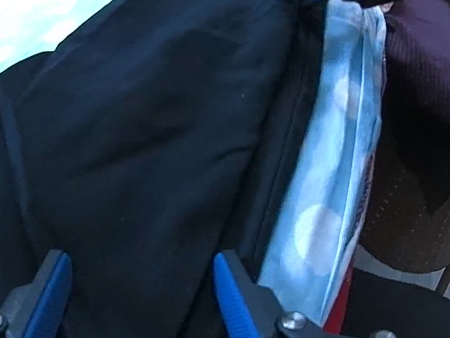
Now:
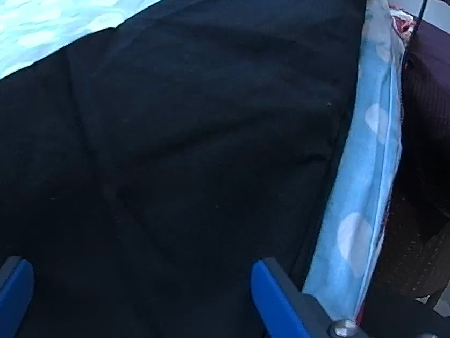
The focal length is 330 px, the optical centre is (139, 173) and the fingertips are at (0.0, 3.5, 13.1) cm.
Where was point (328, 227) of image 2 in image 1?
[284, 222]
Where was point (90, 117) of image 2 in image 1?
[12, 145]
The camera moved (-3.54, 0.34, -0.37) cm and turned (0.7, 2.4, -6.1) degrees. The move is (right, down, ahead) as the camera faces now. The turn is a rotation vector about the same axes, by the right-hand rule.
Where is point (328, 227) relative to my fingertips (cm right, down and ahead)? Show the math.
Match in image 1: (284, 222)
Lens distortion: too large to triangulate
Depth ≈ 13.6 cm
Right of the camera ≈ 8.9 cm
Down from the camera ≈ 2.6 cm
From the fingertips = (right, down, depth) - fingertips = (8.9, 2.6, 13.6) - (0.0, 3.5, 13.1) = (8.9, -0.9, 0.5) cm
Would the fingertips close on that exact spot? no
